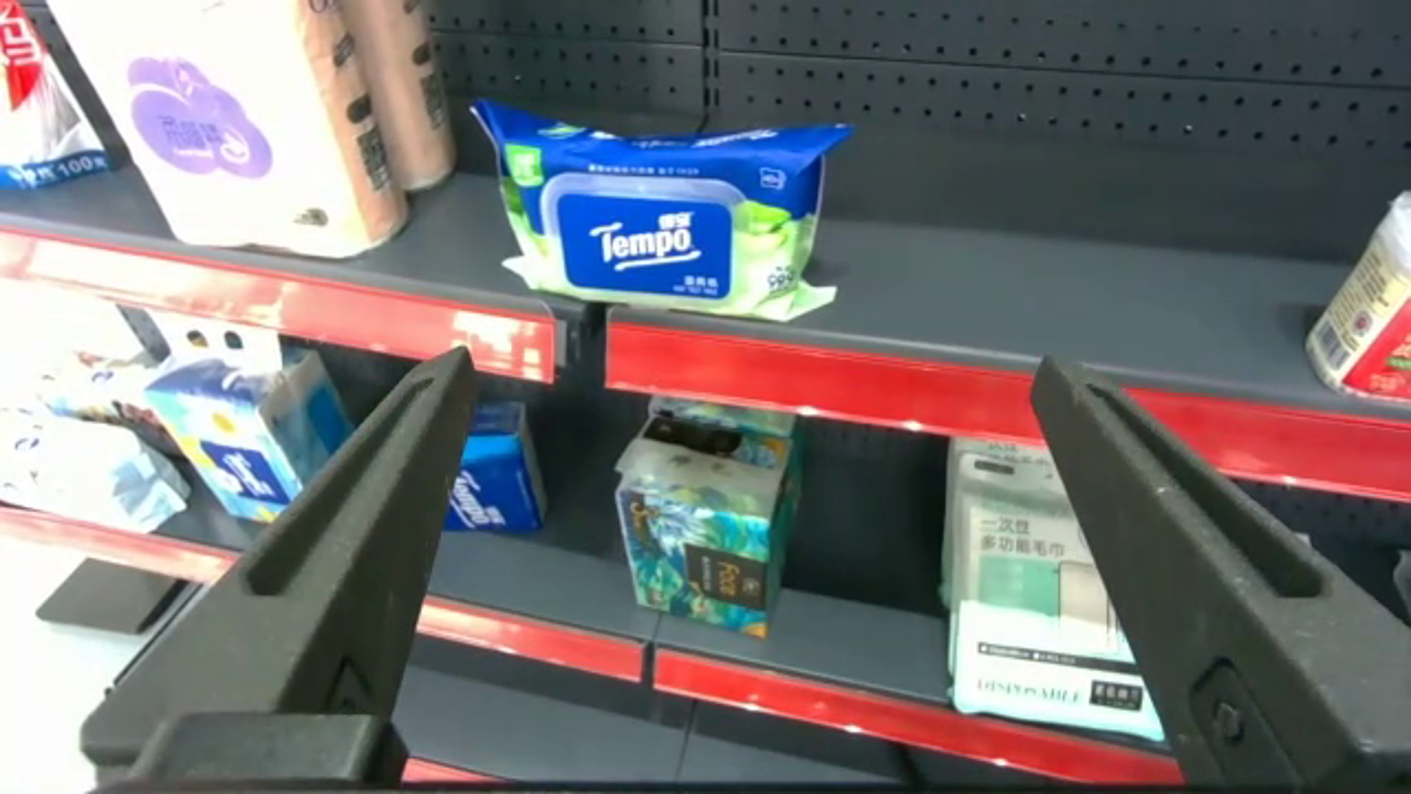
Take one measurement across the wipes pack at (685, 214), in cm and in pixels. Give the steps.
Real size ≈ 17.0 cm
Edge pixels: (506, 202), (814, 223)
Apparent size = √((814 − 506)² + (223 − 202)²) = 309 px
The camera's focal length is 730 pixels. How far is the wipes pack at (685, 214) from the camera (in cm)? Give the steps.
Depth = focal length × real size / apparent size = 730 × 17.0 / 309 = 40.2 cm
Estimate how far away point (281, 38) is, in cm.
39.2
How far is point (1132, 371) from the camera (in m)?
0.37
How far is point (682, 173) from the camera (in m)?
0.37
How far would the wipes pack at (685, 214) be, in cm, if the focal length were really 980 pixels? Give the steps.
Depth = focal length × real size / apparent size = 980 × 17.0 / 309 = 53.9 cm
